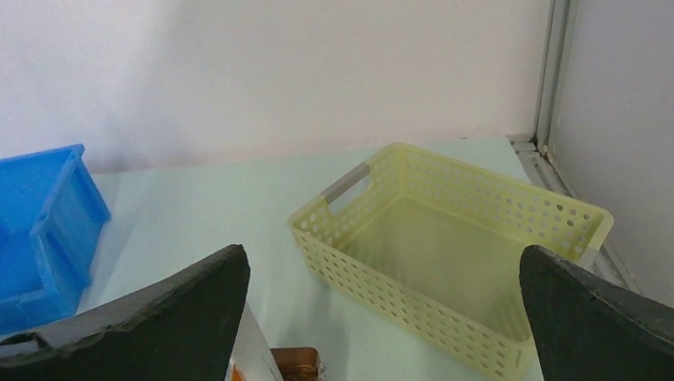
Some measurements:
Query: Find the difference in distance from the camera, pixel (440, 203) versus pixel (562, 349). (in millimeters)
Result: 497 millimetres.
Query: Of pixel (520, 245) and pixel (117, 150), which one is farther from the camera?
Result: Pixel (117, 150).
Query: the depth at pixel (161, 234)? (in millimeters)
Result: 652 millimetres.
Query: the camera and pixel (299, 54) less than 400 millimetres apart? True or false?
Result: False.
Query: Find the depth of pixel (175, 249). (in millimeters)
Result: 622 millimetres.
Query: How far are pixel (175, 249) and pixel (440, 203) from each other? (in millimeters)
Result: 354 millimetres.
